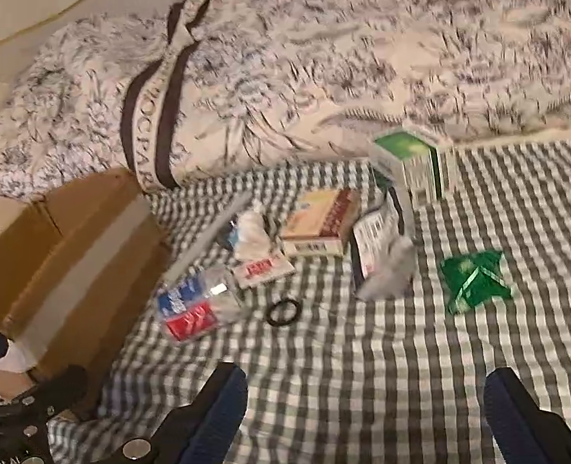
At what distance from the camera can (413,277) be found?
378mm

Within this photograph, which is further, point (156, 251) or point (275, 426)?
point (156, 251)

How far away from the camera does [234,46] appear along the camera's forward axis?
743 mm

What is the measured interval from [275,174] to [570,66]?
541mm

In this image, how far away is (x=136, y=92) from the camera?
2.335ft

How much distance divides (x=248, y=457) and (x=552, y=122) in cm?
62.6

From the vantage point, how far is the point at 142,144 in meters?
0.696

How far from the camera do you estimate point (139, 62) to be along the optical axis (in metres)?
0.795

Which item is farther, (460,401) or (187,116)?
(187,116)

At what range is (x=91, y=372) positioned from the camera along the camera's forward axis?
1.195 feet

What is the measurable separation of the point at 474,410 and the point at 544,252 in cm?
19.6

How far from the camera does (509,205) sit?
412 mm

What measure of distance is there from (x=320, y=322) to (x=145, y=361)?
0.194 meters

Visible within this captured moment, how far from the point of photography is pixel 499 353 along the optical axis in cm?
27.4

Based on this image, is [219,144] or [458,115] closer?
[458,115]

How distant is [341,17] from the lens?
67.7 cm

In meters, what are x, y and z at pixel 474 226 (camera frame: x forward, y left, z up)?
(0.409, -0.210, 0.009)

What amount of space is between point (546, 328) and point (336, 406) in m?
0.189

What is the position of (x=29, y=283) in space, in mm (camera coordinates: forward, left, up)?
(311, 240, -40)

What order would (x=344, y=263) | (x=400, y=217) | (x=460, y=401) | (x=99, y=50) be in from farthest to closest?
(x=99, y=50) → (x=344, y=263) → (x=400, y=217) → (x=460, y=401)

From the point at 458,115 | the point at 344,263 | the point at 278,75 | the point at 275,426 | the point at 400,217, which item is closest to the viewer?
the point at 275,426

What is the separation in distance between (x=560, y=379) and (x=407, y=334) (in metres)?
0.138

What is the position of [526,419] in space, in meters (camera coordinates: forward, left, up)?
(0.073, -0.055, -0.044)
